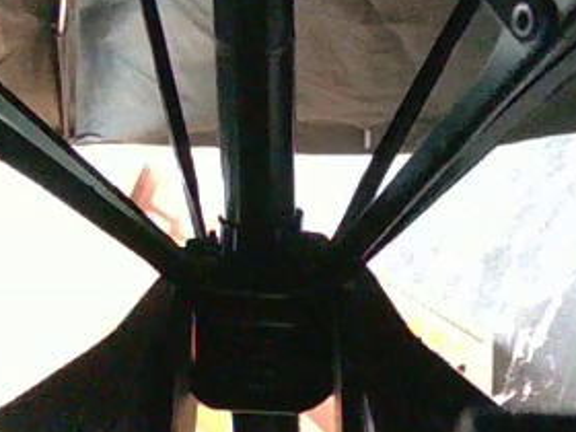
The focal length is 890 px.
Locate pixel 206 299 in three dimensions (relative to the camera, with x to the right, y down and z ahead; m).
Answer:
(-0.011, 0.011, 0.124)

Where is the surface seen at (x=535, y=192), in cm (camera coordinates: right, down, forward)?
(19.1, -1.8, 67.9)

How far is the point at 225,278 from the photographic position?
122mm

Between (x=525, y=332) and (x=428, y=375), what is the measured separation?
1.729 feet

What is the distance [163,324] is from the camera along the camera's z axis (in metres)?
0.114

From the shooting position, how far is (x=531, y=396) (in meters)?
0.558

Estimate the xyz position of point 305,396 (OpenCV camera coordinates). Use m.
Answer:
(0.003, 0.025, 0.125)

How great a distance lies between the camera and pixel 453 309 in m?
0.691

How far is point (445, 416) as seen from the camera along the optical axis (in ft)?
0.273

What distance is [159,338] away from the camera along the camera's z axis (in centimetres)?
10.9

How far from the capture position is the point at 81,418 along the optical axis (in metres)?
0.084

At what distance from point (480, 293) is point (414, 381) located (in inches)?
23.42

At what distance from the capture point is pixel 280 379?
0.124 metres

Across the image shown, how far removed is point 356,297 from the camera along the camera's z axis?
12.3 cm
